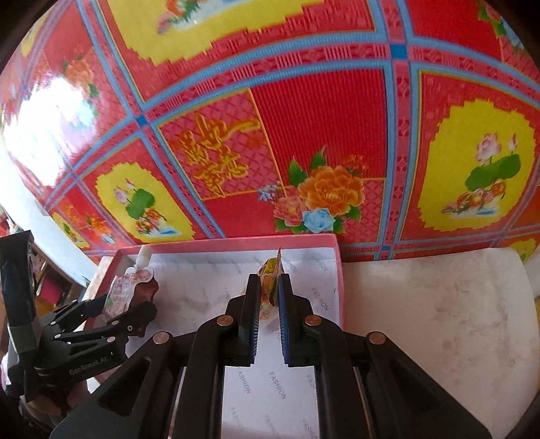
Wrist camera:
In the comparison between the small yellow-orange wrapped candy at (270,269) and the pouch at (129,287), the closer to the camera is the small yellow-orange wrapped candy.
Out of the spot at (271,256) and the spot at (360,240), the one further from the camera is the spot at (271,256).
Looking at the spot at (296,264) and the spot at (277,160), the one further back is the spot at (296,264).
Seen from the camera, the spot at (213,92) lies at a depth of eighty-seven millimetres.
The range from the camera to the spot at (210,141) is one hundred ten millimetres.
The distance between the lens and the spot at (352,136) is ninety-three millimetres.
